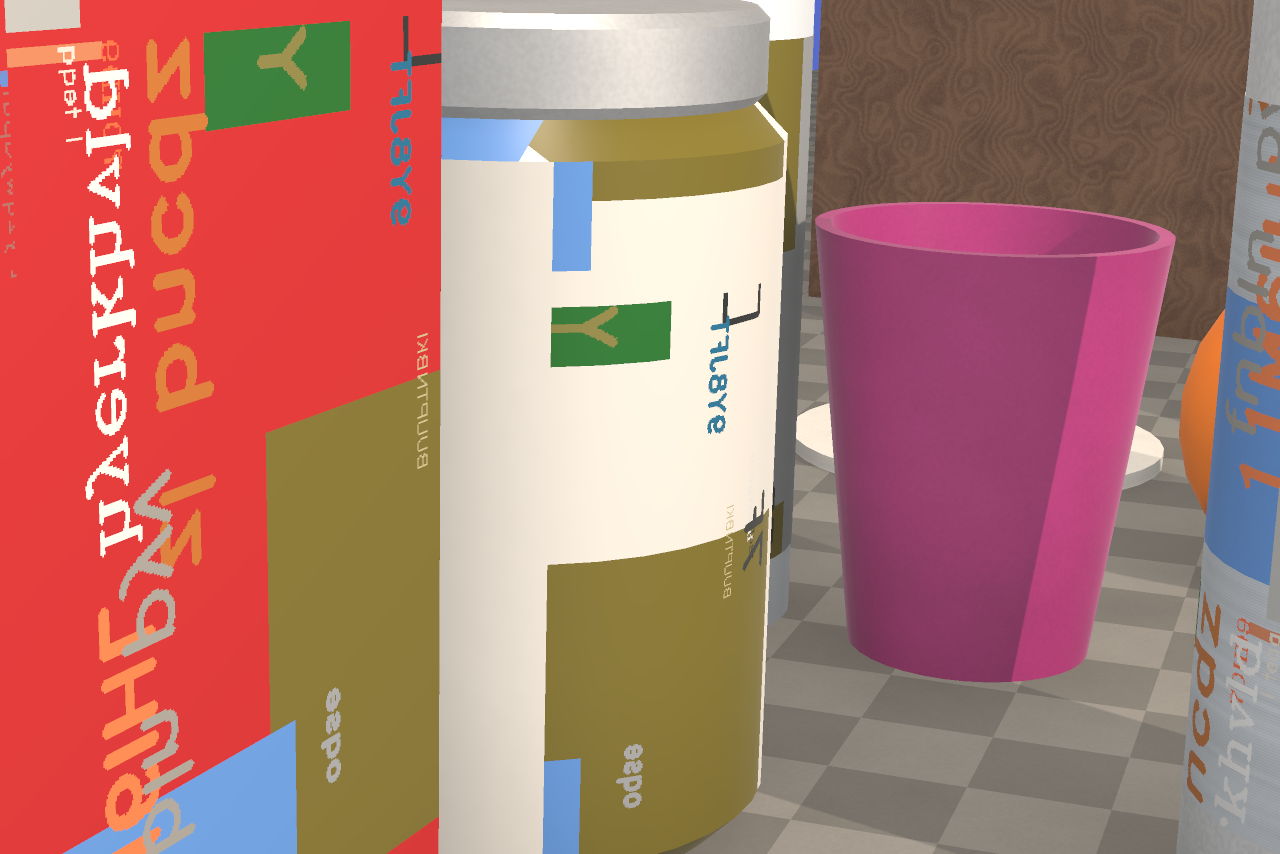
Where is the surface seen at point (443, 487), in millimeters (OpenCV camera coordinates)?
(-28, 9, 317)

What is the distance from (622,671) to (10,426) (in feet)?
0.453

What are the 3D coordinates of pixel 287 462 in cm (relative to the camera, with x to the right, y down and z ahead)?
(-4.0, 0.4, 25.1)

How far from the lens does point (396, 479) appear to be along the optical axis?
0.274m

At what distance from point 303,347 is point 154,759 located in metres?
0.049

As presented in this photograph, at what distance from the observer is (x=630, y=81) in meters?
0.310

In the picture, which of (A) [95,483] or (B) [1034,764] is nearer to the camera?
(A) [95,483]

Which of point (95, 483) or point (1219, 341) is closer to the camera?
point (95, 483)

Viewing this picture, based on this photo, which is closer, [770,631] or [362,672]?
[362,672]

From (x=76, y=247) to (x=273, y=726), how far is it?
0.225 ft

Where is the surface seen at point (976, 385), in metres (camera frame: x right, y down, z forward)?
(0.063, -0.008, 0.412)

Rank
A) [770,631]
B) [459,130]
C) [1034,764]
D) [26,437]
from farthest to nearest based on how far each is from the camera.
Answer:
[770,631]
[1034,764]
[459,130]
[26,437]

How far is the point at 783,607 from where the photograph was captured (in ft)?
1.539

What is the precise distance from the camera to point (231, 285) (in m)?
0.237

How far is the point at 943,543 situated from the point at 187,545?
0.217 meters

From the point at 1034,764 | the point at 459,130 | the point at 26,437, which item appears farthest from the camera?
the point at 1034,764

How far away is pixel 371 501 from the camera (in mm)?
269

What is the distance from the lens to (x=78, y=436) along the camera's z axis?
217mm

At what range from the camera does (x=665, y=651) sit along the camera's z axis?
331mm

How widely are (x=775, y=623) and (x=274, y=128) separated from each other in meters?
0.246

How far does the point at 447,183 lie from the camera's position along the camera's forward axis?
30.6 cm

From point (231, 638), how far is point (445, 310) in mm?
78

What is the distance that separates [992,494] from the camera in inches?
16.49
